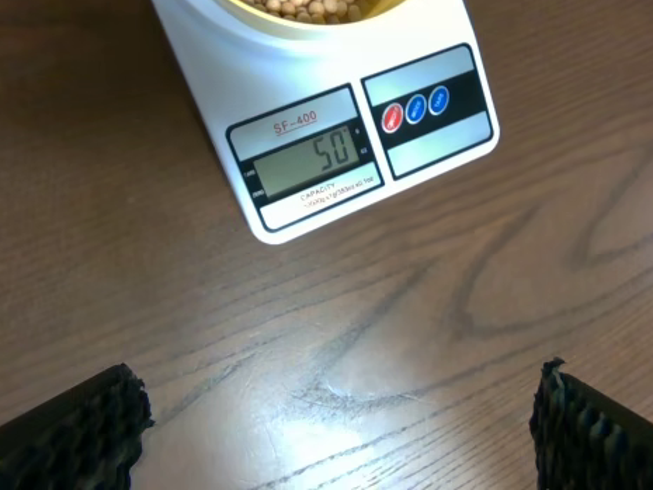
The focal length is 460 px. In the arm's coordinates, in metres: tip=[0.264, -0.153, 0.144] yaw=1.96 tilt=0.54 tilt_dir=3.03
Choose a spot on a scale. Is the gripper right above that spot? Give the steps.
Scale: pixel (347, 110)
Spot straight below the gripper: (262, 304)
Gap right in the picture ≈ 0.039 m
Gap up in the picture ≈ 0.100 m
Picture right, in the arm's axes = (cos(yaw), sin(yaw)) = (cos(1.96), sin(1.96)) = (-0.379, 0.925)
Picture up, in the arm's axes = (-sin(yaw), cos(yaw)) = (-0.925, -0.379)
Move = gap right × picture right + gap up × picture up = 0.039 × (-0.379, 0.925) + 0.100 × (-0.925, -0.379) = (-0.107, -0.002) m
Goal = tip + move = (0.264, -0.153) + (-0.107, -0.002) = (0.157, -0.155) m
Length of the move = √((-0.107)² + (-0.002)²) = 0.107 m
Lined up (within 0.02 m)? 0.107 ≥ 0.02, so no
